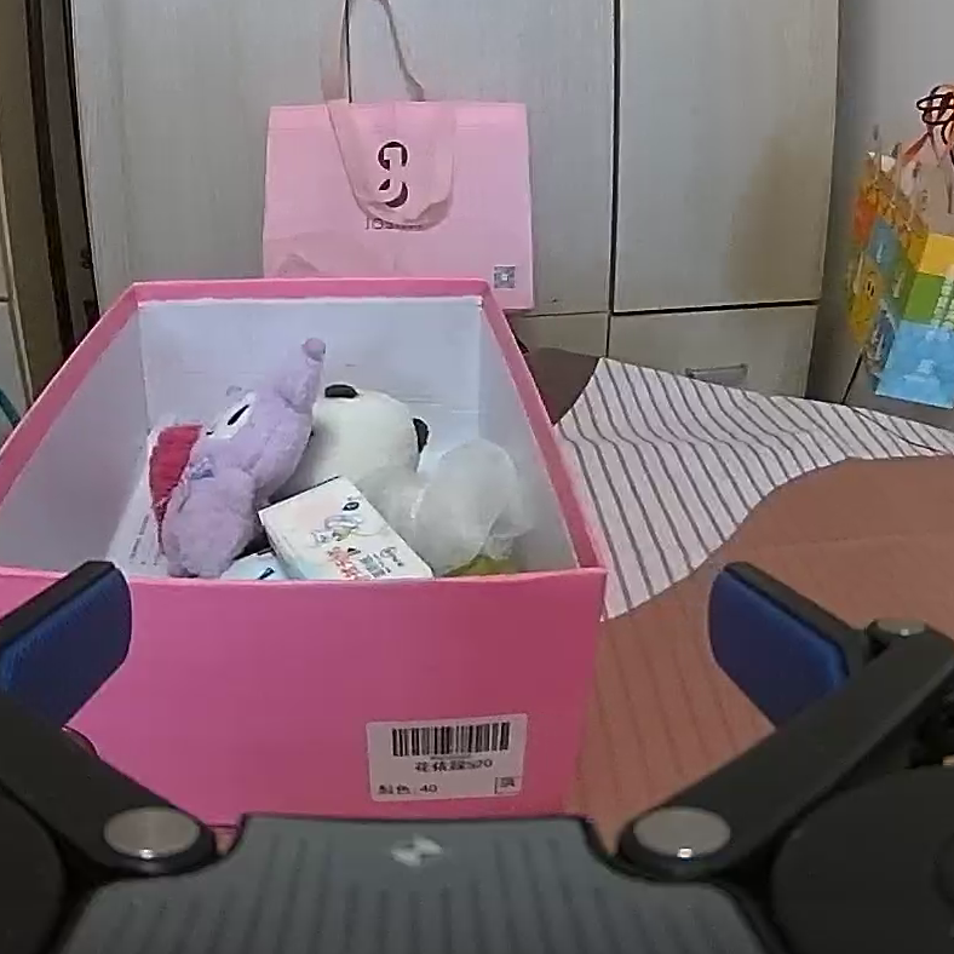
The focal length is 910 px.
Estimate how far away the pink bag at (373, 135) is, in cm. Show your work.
Real size ≈ 31.3 cm
Edge pixels: (269, 121), (526, 156)
Apparent size = sqrt((526 - 269)^2 + (156 - 121)^2) = 259 px
Distance = focal length * real size / apparent size = 910 * 31.3 / 259 = 110.0 cm
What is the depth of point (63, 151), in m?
1.151
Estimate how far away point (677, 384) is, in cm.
67.4
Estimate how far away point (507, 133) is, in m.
1.058
